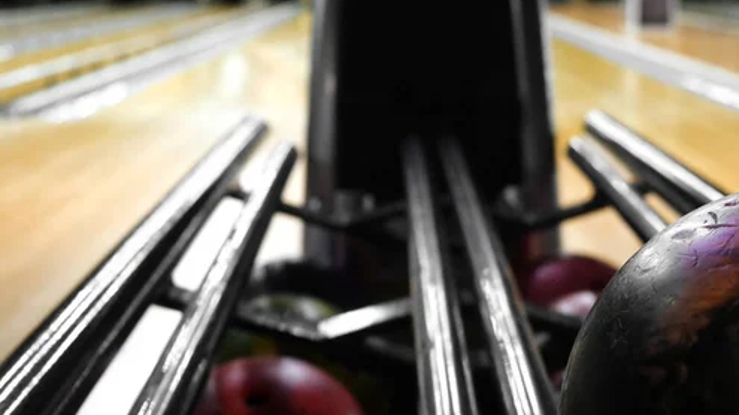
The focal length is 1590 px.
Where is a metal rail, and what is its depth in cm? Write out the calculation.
Pixel: (654, 164)
Endpoints: (587, 117), (706, 203)
Apparent size = sqrt((706 - 587)^2 + (203 - 117)^2) = 147 px
True size: about 28.0 cm
Depth = focal length * true size / apparent size = 1590 * 28.0 / 147 = 302.9 cm
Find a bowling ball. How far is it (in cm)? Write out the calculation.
Pixel: (563, 278)
Endpoints: (520, 285), (614, 269)
Apparent size = sqrt((614 - 520)^2 + (285 - 269)^2) = 95 px
True size: about 20.9 cm
Depth = focal length * true size / apparent size = 1590 * 20.9 / 95 = 349.8 cm
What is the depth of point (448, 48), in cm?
386.3
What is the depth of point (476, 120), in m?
3.83
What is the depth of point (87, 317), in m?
2.44
